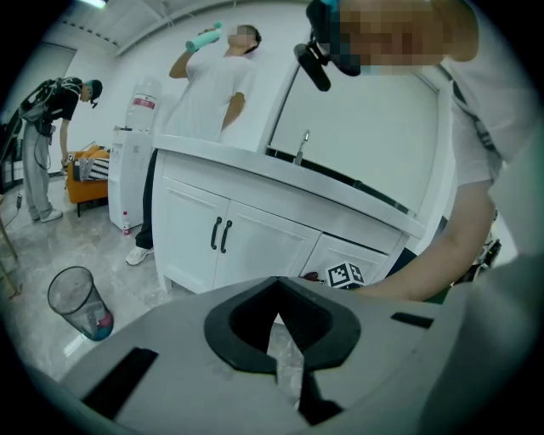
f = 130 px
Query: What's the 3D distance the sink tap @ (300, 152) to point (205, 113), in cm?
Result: 58.1 centimeters
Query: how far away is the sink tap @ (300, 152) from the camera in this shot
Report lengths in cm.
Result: 60.0 centimeters
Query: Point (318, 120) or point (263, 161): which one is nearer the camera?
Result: point (263, 161)
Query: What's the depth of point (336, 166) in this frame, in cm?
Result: 86.6 centimeters
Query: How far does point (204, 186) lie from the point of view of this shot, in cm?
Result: 36.2 centimeters
